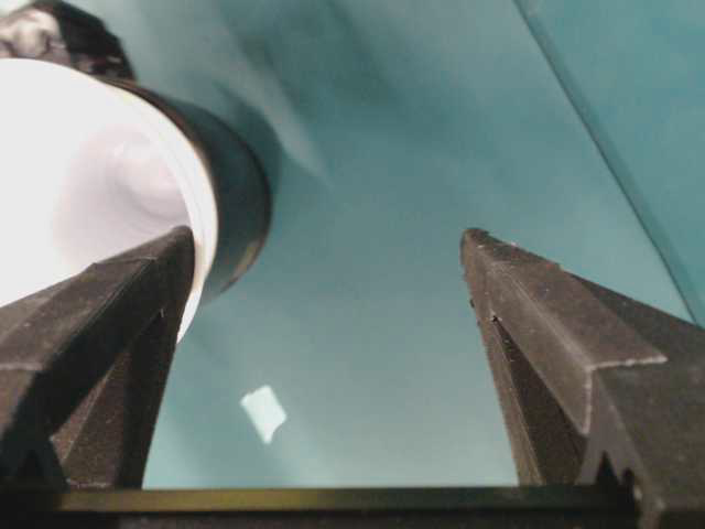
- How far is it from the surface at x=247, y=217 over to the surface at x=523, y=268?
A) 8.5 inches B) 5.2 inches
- B)
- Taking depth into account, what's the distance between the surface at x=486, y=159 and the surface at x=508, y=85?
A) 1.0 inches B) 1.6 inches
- A)
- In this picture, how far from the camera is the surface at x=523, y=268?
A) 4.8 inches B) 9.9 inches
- A)
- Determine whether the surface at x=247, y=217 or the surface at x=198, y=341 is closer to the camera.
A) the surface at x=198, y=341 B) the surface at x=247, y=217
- B)
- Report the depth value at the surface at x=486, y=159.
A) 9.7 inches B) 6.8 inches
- A)
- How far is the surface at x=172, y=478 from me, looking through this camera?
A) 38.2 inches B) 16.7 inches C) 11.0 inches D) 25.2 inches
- C)
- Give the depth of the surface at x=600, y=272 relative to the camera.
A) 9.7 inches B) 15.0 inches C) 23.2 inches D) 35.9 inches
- A)
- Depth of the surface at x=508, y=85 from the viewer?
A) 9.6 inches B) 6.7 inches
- A)
